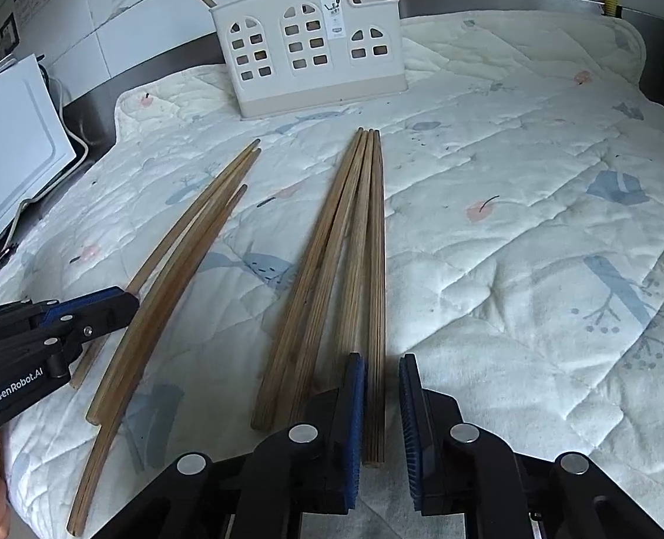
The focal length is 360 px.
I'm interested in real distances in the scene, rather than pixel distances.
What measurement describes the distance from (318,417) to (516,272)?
10.8cm

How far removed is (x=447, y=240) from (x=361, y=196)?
59mm

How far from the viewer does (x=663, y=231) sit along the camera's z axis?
0.134 meters

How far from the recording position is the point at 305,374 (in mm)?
131

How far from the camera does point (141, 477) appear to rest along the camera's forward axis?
0.371ft

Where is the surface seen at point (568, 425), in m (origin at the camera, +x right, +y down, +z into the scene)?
(0.076, 0.052, 0.092)

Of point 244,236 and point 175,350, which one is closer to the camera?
point 175,350

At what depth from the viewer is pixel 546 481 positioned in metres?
0.056

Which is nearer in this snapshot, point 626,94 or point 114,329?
point 114,329

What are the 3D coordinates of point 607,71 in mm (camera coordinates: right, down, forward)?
(329, -252, 299)

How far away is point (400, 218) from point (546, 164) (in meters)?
0.111

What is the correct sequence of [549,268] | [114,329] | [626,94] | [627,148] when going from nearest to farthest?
[549,268] → [114,329] → [627,148] → [626,94]

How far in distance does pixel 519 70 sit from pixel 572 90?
0.070 m

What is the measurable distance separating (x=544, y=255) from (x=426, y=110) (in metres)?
0.207

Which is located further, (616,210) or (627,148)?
(627,148)

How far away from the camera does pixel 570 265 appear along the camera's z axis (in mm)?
137

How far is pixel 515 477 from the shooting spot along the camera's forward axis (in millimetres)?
55

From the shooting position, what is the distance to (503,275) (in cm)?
14.5

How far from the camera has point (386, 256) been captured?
0.169 m

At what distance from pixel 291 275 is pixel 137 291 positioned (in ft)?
0.338

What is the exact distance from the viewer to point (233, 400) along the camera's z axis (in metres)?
0.132

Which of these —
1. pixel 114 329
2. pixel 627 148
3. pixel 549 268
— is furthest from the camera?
pixel 627 148

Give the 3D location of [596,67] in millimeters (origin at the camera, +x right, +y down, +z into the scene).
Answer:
(313, -254, 301)
